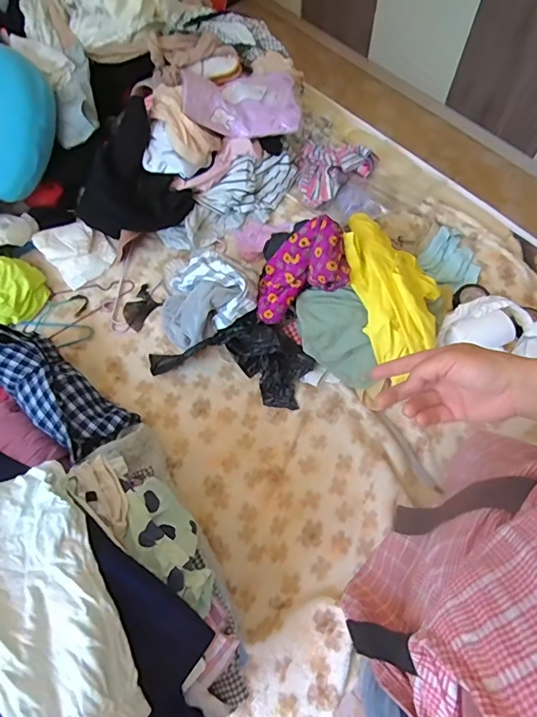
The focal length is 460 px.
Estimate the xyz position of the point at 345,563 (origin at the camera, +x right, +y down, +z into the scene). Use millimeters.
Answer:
(122, 325, 727)

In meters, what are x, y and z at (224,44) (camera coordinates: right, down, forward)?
(-0.097, -0.692, 1.009)

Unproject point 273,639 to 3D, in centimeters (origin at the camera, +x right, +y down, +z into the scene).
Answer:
(0.7, 41.9, 68.1)

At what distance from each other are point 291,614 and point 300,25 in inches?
86.07

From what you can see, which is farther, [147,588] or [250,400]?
[250,400]

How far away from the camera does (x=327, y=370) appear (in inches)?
32.57

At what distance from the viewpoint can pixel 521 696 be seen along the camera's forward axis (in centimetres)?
20.3

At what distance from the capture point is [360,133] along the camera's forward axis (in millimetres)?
1128

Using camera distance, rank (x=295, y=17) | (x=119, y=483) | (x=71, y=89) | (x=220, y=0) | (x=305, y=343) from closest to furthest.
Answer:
(x=119, y=483)
(x=305, y=343)
(x=71, y=89)
(x=220, y=0)
(x=295, y=17)

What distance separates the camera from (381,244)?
80.2cm

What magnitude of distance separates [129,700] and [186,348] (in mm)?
542

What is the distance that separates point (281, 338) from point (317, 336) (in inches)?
2.55

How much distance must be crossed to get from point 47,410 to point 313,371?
450mm

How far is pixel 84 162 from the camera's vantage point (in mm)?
965

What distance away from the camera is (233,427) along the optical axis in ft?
2.68

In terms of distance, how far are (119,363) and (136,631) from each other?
0.50 meters

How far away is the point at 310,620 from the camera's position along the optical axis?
695 millimetres

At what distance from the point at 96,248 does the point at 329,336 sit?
1.769 ft

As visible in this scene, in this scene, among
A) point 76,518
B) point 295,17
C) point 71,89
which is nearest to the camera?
point 76,518

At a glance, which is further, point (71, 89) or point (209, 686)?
point (71, 89)

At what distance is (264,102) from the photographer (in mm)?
947

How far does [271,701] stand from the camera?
66.1 cm
